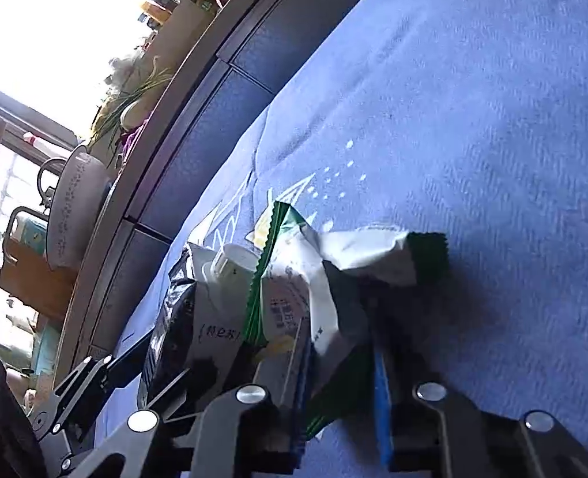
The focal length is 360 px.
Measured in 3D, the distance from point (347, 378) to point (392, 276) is 1.4 inches.
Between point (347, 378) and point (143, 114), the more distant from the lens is point (143, 114).
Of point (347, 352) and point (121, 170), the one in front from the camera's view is point (347, 352).
